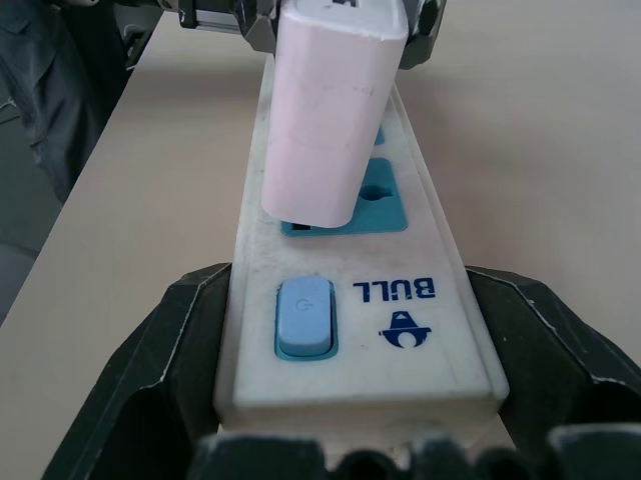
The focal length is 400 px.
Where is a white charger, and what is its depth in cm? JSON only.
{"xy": [331, 111], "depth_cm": 7.7}
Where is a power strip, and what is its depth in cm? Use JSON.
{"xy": [441, 349], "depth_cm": 7.8}
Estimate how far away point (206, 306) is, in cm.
7.7
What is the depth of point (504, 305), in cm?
7.8
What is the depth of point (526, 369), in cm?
7.0
